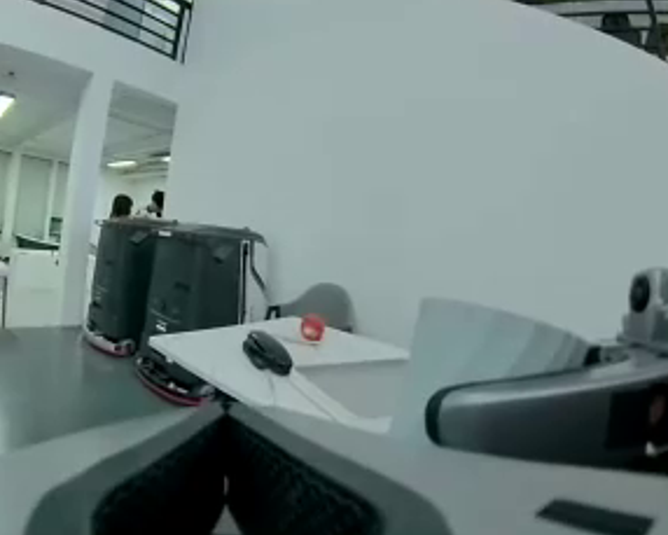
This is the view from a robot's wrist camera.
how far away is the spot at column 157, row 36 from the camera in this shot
2.84 metres.
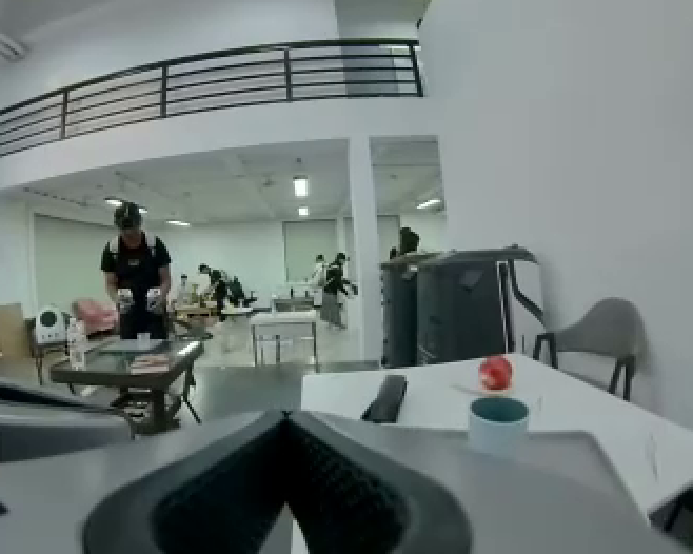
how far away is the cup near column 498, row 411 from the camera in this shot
0.42 metres.
